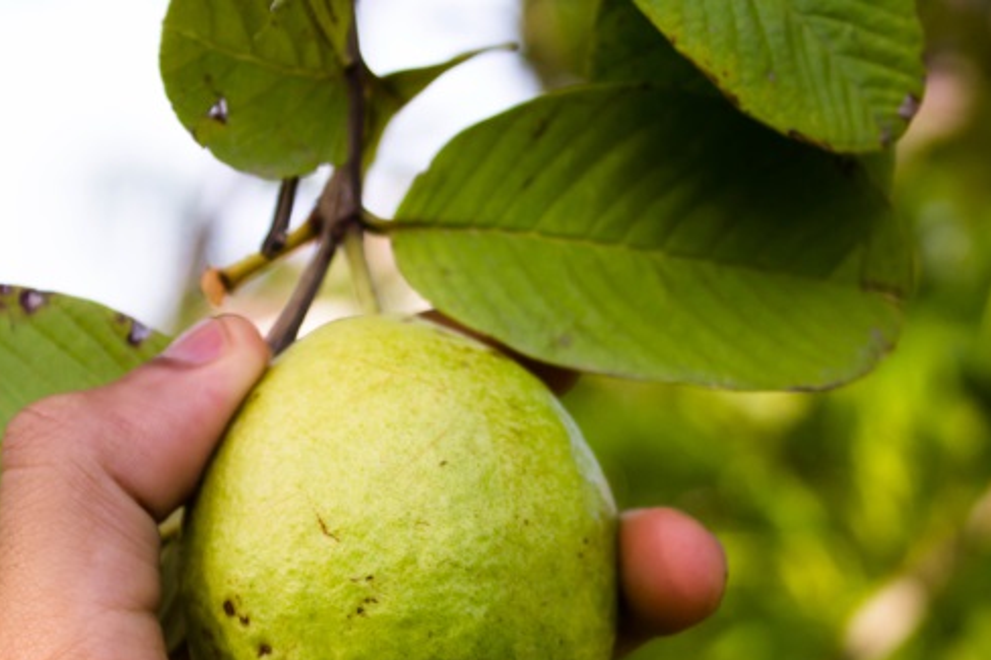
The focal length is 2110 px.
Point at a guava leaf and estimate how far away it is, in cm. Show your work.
Location: (658, 240)
Edge pixels: (403, 204), (910, 285)
Span in the image = √((910 - 403)² + (285 - 204)²) = 513 px
Real span ≈ 7.8 cm
Depth = focal length · real span / span in the image = 2110 · 7.8 / 513 = 32.1 cm
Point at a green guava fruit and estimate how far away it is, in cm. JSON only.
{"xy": [401, 565], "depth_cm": 29.2}
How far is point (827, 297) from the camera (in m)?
0.32
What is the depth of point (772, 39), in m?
0.29
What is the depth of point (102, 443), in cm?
31.2
